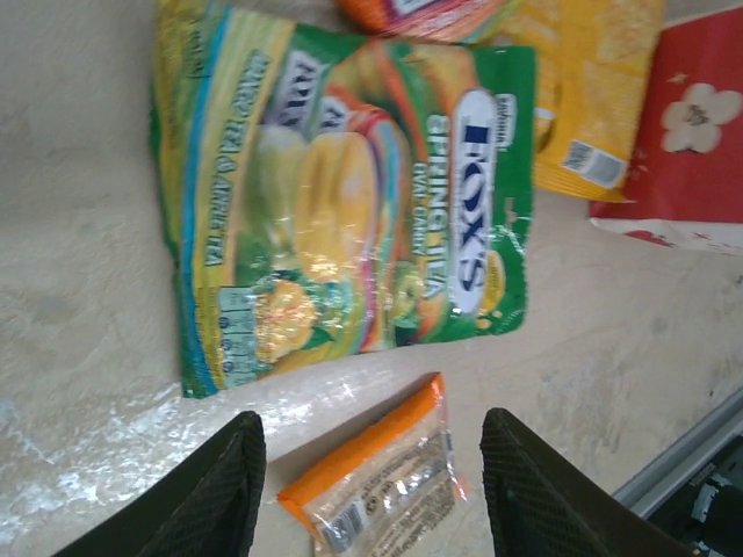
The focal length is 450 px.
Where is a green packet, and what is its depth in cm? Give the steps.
Location: (346, 173)
Opposite edges: (336, 358), (344, 35)
Size in pixels = sqrt((344 - 336)^2 + (358 - 35)^2) = 323 px
Real size ≈ 11.8 cm
Depth = focal length * real size / size in pixels = 450 * 11.8 / 323 = 16.4 cm
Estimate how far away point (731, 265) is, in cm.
41.5
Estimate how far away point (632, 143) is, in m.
0.27
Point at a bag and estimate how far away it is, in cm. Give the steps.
Location: (685, 182)
Opposite edges: (666, 29), (666, 245)
Size in pixels = 245 - 29 = 216 px
Real size ≈ 12.6 cm
Depth = focal length * real size / size in pixels = 450 * 12.6 / 216 = 26.2 cm
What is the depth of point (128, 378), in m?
0.16
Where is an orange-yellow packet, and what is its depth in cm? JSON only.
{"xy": [594, 45], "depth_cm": 24.2}
